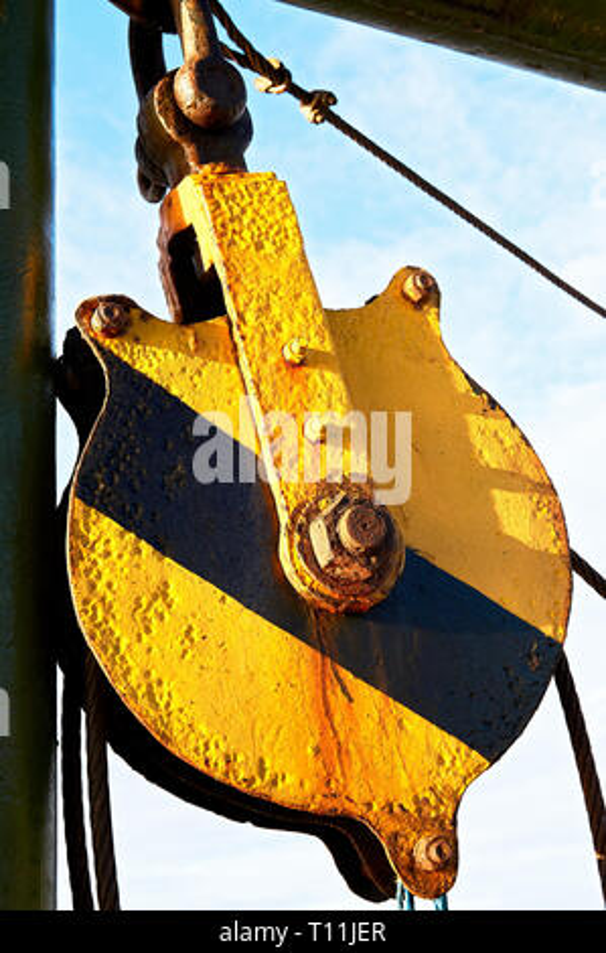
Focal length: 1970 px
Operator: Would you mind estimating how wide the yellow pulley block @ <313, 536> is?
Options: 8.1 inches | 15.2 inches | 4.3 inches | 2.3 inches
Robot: 15.2 inches
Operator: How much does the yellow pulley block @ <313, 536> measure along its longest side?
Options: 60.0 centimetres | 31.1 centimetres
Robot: 60.0 centimetres
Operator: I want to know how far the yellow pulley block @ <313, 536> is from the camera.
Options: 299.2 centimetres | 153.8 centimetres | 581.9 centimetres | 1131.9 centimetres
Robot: 153.8 centimetres
